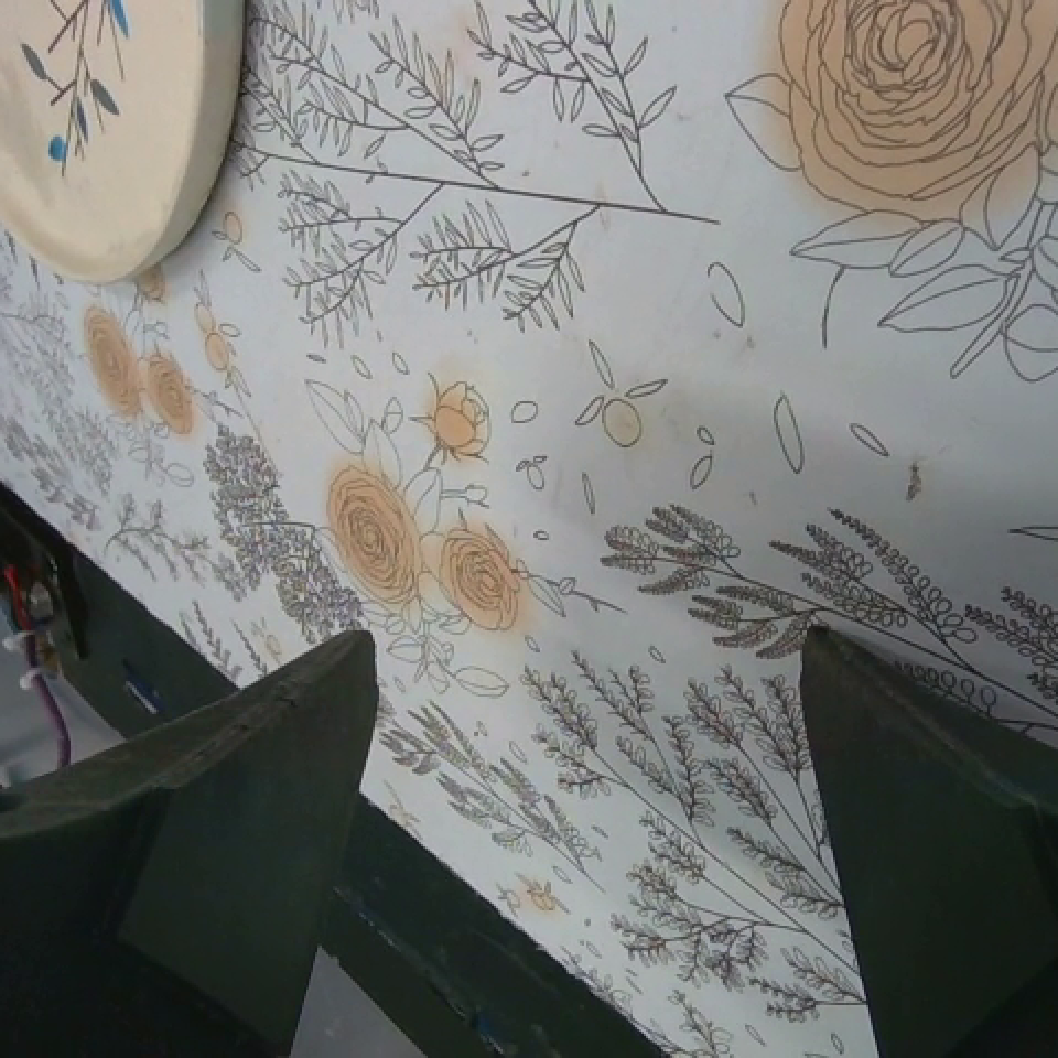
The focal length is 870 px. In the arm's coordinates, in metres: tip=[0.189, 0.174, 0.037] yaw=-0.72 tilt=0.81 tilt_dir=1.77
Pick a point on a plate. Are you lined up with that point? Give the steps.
Plate: at (82, 111)
Going straight down, the gripper lands at: (680, 593)
Error right in the picture ≈ -0.196 m
Error up in the picture ≈ 0.090 m
Picture right, in the arm's axes = (cos(yaw), sin(yaw)) = (cos(-0.72), sin(-0.72)) = (0.752, -0.659)
Picture up, in the arm's axes = (-sin(yaw), cos(yaw)) = (0.659, 0.752)
Move = error right × picture right + error up × picture up = -0.196 × (0.752, -0.659) + 0.090 × (0.659, 0.752) = (-0.088, 0.197) m
New position = tip + move = (0.189, 0.174) + (-0.088, 0.197) = (0.101, 0.371) m
Distance to move = √((-0.088)² + 0.197²) = 0.216 m
Lined up (within 0.02 m)? 0.216 ≥ 0.02, so no
